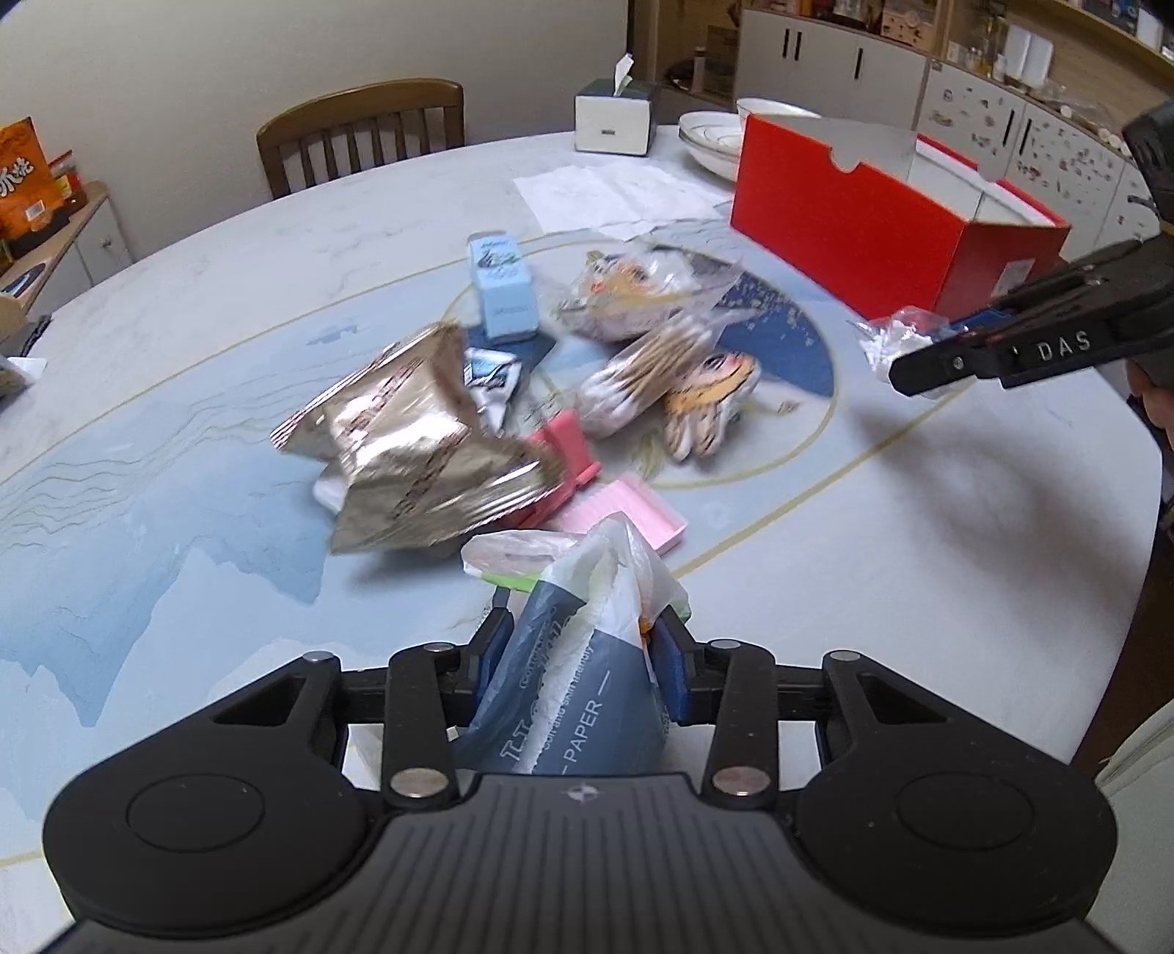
Does the gold foil bag or the blue tissue pack sit farther from the camera? Answer: The blue tissue pack
1 cm wide hole, the blue tissue pack pass or not Answer: No
How far is the pink case at (662, 525) away from the blue tissue pack at (503, 282) (centimeters)? Answer: 16.9 cm
